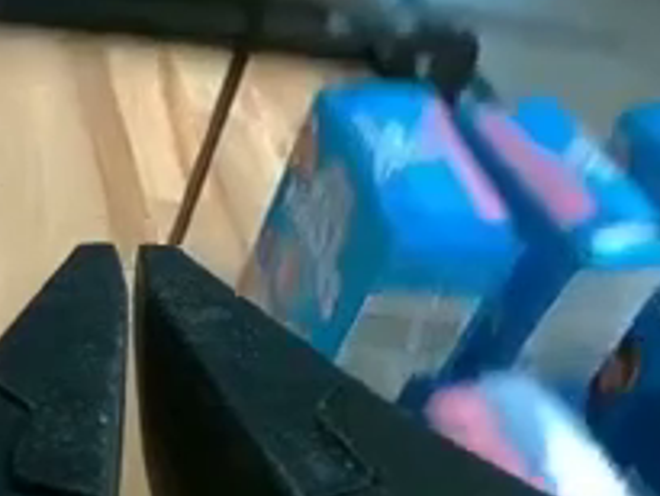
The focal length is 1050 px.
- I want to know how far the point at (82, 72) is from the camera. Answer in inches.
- roughly 24 in
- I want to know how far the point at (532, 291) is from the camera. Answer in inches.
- roughly 14 in
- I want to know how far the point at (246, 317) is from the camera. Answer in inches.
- roughly 4 in
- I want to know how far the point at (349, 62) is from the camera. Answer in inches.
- roughly 28 in
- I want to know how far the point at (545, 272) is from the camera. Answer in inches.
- roughly 13 in
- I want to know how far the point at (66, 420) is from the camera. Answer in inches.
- roughly 3 in
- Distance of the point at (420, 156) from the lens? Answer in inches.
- roughly 13 in
